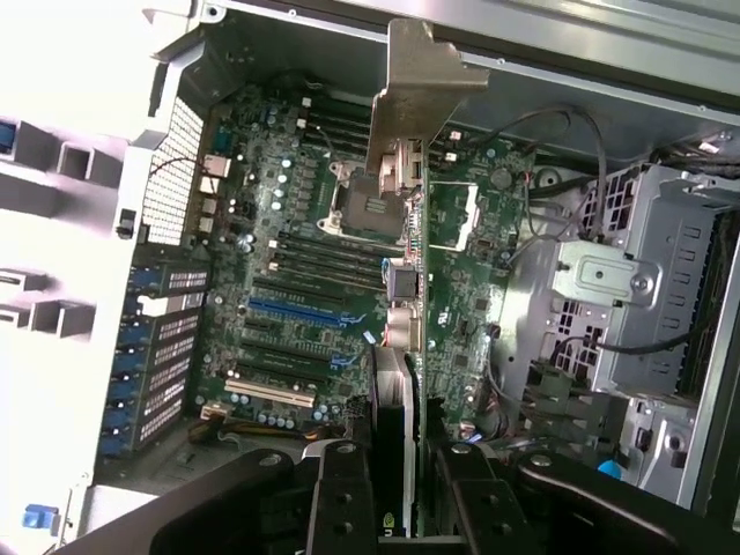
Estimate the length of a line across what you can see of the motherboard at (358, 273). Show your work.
Physical size ≈ 29.8 cm
Opposite edges: (199, 244), (501, 299)
Size in pixels = √((501 - 199)² + (299 - 244)²) = 307 px
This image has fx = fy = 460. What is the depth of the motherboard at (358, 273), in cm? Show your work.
Depth = focal length · physical size / size in pixels = 460 · 29.8 / 307 = 44.7 cm
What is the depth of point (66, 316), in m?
0.417
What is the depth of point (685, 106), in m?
0.306
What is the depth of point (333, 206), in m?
0.437
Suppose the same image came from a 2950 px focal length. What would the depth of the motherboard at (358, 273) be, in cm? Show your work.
Depth = focal length · physical size / size in pixels = 2950 · 29.8 / 307 = 286.4 cm
